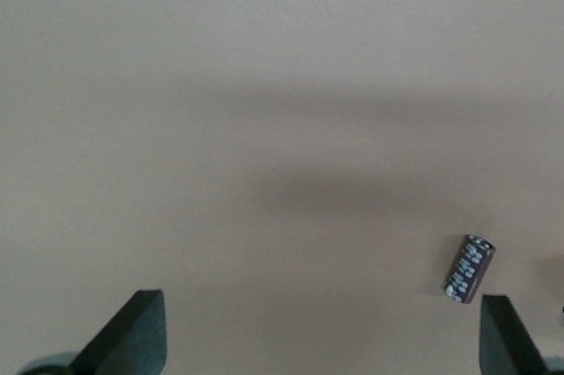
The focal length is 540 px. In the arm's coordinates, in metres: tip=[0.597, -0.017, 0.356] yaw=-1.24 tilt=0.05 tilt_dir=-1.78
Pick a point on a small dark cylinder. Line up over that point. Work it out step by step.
Small dark cylinder: at (468, 267)
Where the gripper would land: (332, 121)
Offset right in the image ≈ 0.132 m
Offset up in the image ≈ -0.149 m
Image right, in the arm's axes = (cos(yaw), sin(yaw)) = (cos(-1.24), sin(-1.24)) = (0.325, -0.946)
Image up, in the arm's axes = (-sin(yaw), cos(yaw)) = (0.946, 0.325)
Move = offset right * image right + offset up * image up = 0.132 * (0.325, -0.946) + (-0.149) * (0.946, 0.325) = (-0.098, -0.173) m
Goal = tip + move = (0.597, -0.017) + (-0.098, -0.173) = (0.499, -0.190) m
Length of the move = sqrt((-0.098)^2 + (-0.173)^2) = 0.199 m
Lined up already (within 0.02 m)? 0.199 >= 0.02, so no
